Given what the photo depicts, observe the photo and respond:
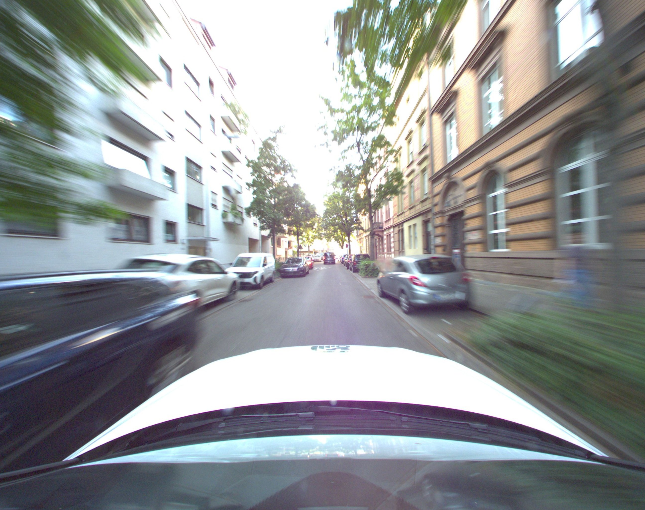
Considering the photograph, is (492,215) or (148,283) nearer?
(148,283)

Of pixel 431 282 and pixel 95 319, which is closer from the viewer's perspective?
pixel 95 319

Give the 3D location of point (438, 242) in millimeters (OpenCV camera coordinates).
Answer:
(6765, -686, 14706)

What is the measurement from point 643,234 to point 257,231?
27.2m

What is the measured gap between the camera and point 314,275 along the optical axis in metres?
19.3

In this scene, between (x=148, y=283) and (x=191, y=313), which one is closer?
(x=148, y=283)

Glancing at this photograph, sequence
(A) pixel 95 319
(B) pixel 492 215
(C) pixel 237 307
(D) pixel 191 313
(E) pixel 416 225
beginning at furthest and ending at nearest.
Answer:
(E) pixel 416 225
(B) pixel 492 215
(C) pixel 237 307
(D) pixel 191 313
(A) pixel 95 319

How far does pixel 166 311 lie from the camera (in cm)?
279

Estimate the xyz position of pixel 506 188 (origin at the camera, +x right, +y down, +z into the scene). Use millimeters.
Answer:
(6616, -2361, 8919)

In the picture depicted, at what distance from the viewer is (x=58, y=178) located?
3961 mm

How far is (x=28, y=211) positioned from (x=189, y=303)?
128 inches

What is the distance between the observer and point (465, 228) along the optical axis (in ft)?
38.0

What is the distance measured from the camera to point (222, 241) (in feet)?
61.1

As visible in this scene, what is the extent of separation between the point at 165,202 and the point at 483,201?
49.1 feet

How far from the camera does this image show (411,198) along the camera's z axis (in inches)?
780

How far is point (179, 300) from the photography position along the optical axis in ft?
10.3

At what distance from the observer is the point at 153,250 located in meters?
11.4

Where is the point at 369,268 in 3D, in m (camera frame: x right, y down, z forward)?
(2.79, 0.99, 15.75)

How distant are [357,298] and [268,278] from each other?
21.2ft

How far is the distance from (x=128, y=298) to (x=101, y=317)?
13.1 inches

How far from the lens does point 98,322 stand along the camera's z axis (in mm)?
2008

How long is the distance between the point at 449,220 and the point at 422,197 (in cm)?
376

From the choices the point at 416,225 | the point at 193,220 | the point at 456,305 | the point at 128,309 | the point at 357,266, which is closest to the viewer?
the point at 128,309
